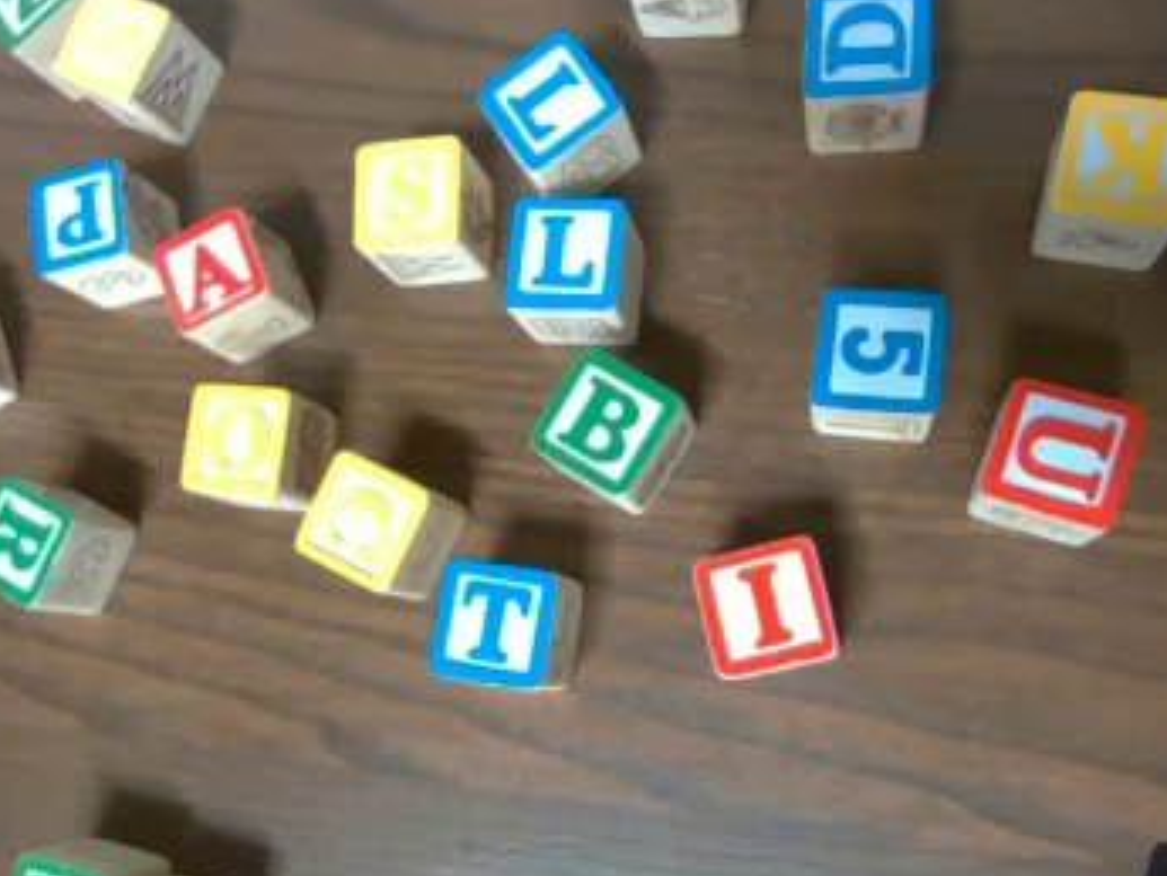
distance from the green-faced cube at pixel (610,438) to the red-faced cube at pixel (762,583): 5.3 cm.
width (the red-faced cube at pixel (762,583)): 3.0 cm.
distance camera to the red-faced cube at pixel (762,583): 26.4 cm.
